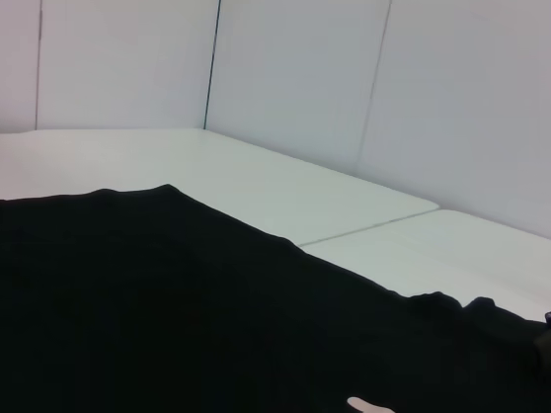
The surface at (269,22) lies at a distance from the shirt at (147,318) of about 77.2 centimetres.
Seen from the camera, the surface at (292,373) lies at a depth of 40.4 centimetres.
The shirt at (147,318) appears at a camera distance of 44.6 centimetres.
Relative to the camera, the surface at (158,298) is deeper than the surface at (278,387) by 9.2 centimetres.
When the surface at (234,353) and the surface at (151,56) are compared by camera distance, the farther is the surface at (151,56).
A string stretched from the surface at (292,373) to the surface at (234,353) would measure 4.3 centimetres.
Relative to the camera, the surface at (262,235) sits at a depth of 64.7 centimetres.
